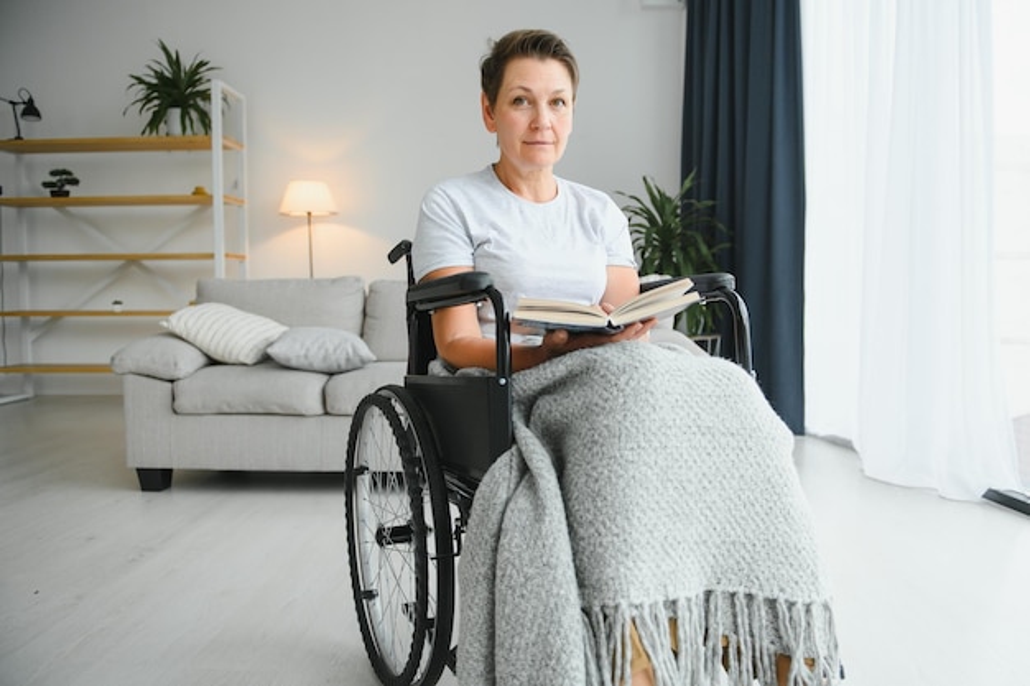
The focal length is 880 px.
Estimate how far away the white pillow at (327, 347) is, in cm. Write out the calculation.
Edges: (270, 345), (375, 358)
Physical size ≈ 36.8 cm
Size in pixels = √((375 - 270)² + (358 - 345)²) = 106 px
Distance = focal length · physical size / size in pixels = 880 · 36.8 / 106 = 305.5 cm
